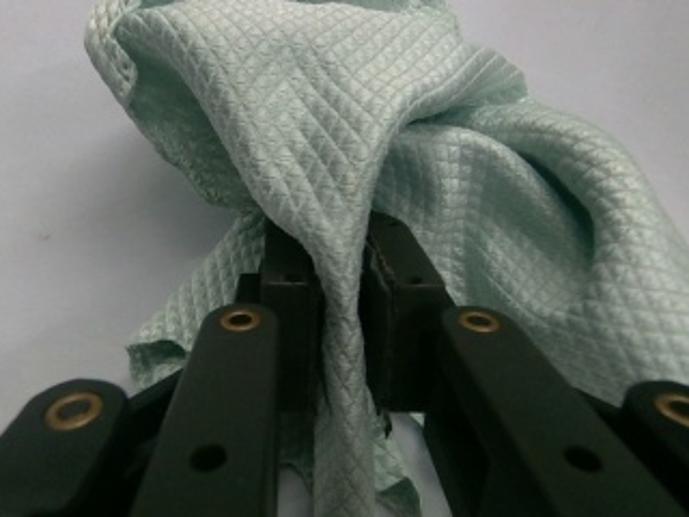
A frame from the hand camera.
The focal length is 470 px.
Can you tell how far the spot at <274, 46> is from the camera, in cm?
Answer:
About 8.3 cm
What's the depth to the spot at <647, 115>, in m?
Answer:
About 0.166 m
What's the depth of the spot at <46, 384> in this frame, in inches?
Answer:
About 3.7 in
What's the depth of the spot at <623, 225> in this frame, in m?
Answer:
About 0.083 m
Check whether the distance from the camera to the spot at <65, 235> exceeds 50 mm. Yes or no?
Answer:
Yes
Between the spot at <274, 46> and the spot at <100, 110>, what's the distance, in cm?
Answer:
About 7.0 cm
